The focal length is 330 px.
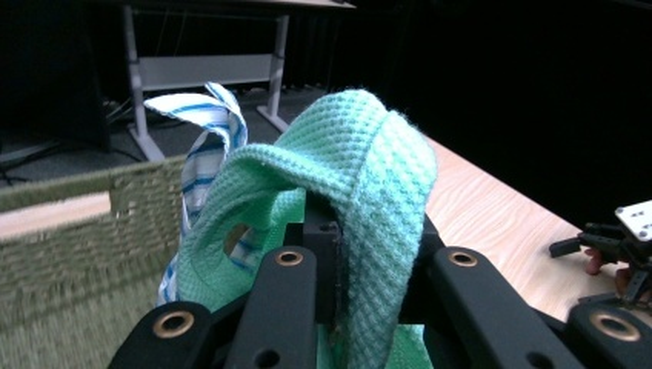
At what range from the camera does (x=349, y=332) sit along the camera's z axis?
8.4 centimetres

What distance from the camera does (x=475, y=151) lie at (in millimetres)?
1465

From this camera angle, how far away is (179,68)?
5.209 ft

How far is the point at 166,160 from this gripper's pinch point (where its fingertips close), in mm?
259

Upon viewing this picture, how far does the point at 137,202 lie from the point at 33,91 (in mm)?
1457

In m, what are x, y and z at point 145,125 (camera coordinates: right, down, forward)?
(-0.875, -0.288, 1.607)

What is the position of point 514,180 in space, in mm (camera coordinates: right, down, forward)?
(766, -17, 1353)

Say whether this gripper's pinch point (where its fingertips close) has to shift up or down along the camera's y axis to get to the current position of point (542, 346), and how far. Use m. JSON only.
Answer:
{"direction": "down", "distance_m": 0.017}

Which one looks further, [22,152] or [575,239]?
[22,152]

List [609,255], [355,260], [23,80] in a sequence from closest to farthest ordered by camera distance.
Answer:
[355,260]
[609,255]
[23,80]

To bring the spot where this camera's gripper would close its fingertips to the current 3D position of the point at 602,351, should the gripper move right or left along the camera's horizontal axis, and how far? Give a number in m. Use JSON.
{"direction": "right", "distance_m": 0.033}

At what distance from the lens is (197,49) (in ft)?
5.929

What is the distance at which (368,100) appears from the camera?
90 millimetres

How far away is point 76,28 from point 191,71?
1.853 feet

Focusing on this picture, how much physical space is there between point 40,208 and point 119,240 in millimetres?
152

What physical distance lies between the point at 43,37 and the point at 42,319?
4.300 ft

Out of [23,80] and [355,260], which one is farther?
[23,80]

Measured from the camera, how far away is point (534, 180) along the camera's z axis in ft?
4.233

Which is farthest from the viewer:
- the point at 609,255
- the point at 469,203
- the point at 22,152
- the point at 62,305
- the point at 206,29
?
the point at 206,29

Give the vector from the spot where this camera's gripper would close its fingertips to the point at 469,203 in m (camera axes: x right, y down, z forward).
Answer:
(0.239, 0.025, 0.463)

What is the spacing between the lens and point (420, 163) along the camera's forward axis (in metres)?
0.078

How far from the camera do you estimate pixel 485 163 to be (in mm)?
1439

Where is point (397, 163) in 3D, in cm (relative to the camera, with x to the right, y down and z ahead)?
(1.7, -0.5, 7.8)

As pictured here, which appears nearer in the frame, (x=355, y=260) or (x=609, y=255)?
(x=355, y=260)

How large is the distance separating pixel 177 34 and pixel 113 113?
52.5 cm

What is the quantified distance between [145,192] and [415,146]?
12.15 inches

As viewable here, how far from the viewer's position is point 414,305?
0.081m
